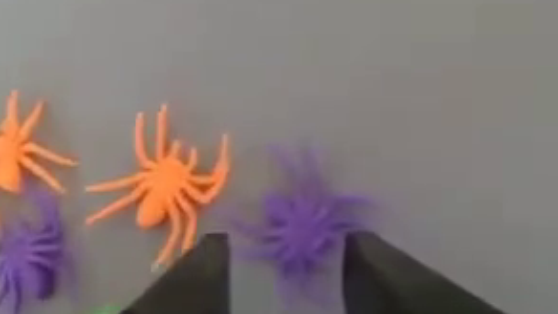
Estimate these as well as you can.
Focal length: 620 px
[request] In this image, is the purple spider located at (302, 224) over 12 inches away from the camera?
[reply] nope
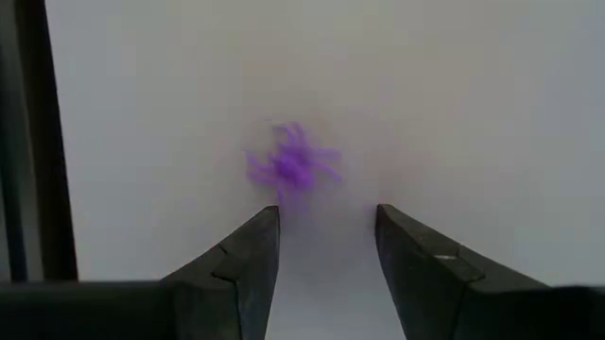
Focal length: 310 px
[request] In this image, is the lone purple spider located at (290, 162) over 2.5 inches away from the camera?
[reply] yep
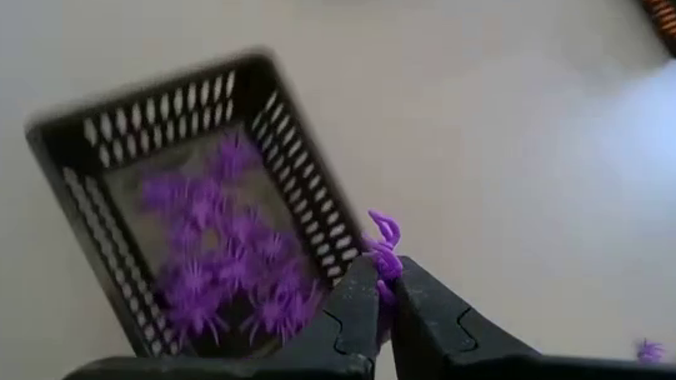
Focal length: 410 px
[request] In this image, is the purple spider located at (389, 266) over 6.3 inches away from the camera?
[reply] nope
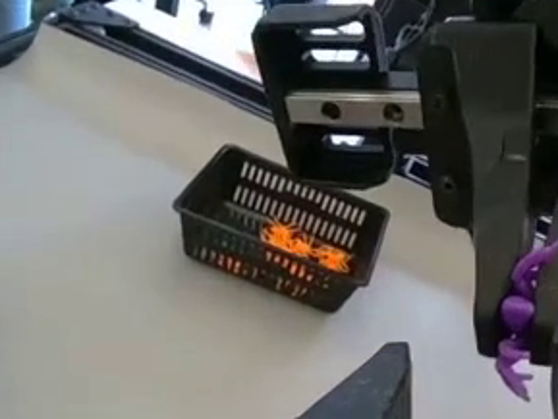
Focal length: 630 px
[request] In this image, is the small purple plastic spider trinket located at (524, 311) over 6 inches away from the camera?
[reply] nope
